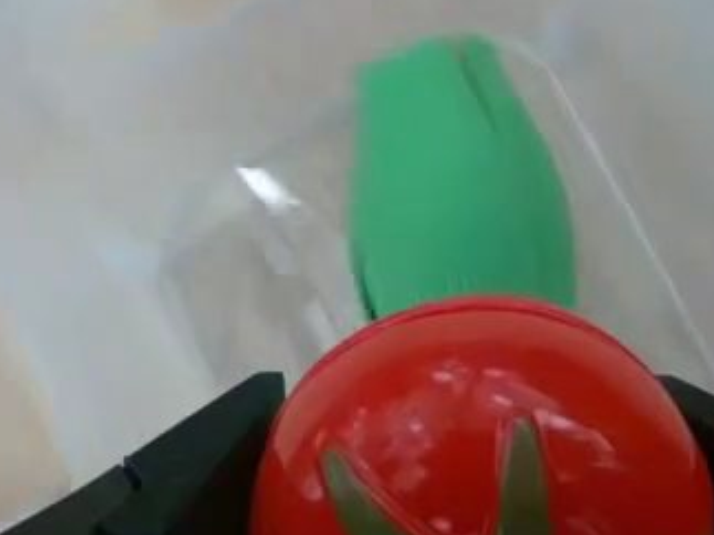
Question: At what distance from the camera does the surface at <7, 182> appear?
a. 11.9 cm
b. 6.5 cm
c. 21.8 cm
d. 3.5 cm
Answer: c.

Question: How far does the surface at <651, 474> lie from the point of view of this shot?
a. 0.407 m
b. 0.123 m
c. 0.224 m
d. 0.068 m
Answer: d.

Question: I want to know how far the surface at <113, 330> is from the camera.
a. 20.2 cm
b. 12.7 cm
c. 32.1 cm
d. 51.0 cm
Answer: a.

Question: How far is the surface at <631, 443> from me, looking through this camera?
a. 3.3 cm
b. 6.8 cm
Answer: b.

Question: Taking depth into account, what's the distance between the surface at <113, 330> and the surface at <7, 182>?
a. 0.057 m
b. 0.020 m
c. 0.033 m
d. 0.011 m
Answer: a.

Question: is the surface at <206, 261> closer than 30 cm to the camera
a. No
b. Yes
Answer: b.

